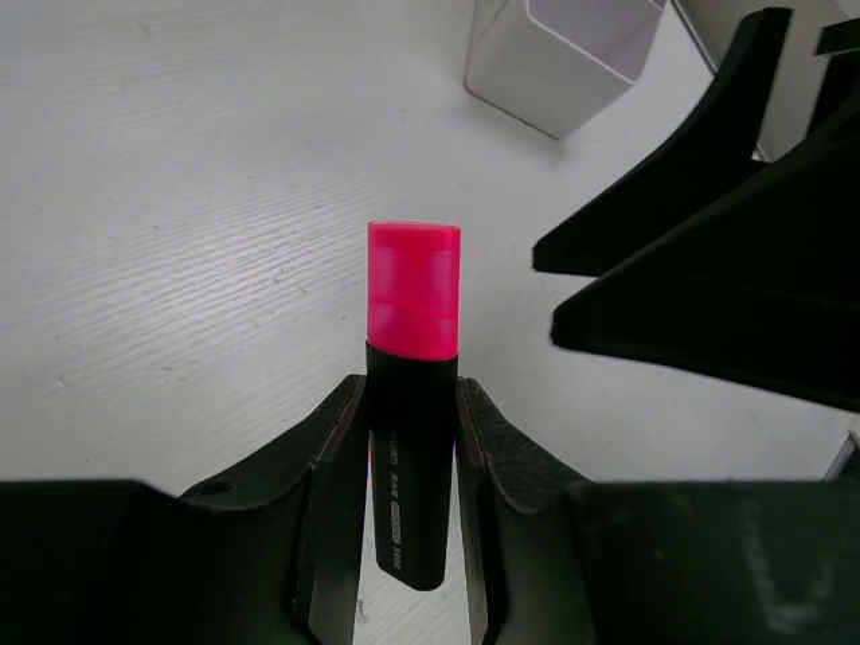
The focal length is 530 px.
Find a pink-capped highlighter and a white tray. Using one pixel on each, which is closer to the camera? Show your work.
Pink-capped highlighter: pixel (414, 303), depth ~ 12.6 cm
White tray: pixel (565, 54), depth ~ 32.2 cm
Compare the depths: 12.6 < 32.2
Closer to the camera: pink-capped highlighter
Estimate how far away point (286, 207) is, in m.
0.28
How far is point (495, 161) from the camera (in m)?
0.36
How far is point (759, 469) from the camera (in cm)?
40.9
